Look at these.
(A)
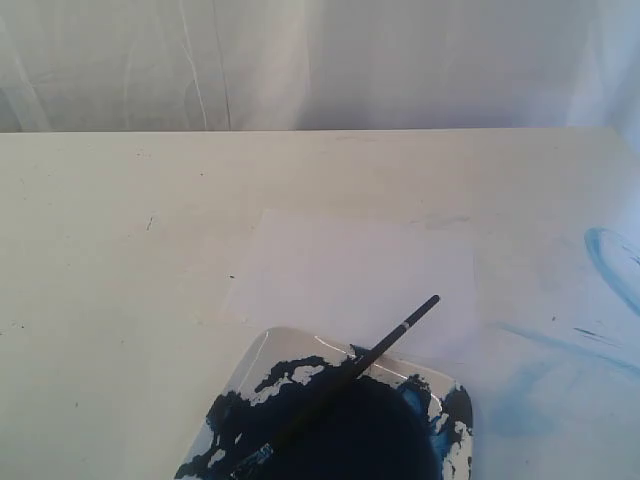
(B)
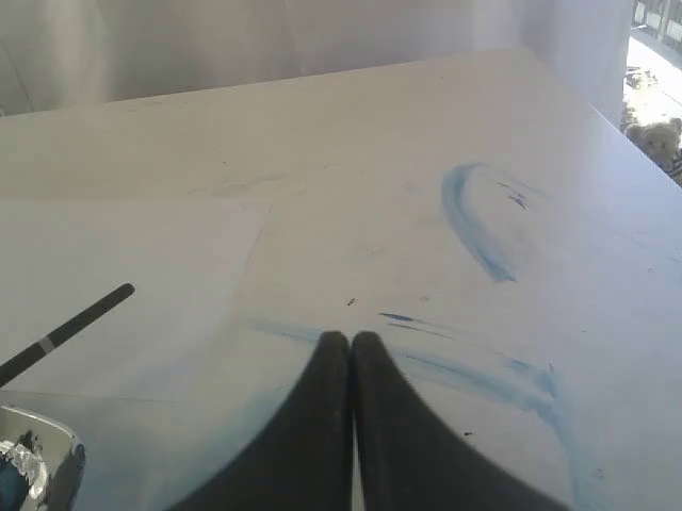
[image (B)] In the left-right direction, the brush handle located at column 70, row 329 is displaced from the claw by 16 cm to the left.
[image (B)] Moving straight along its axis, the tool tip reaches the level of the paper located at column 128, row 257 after 29 cm.
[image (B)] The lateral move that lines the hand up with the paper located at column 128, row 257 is 17 cm to the left.
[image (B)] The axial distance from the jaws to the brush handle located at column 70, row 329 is 18 cm.
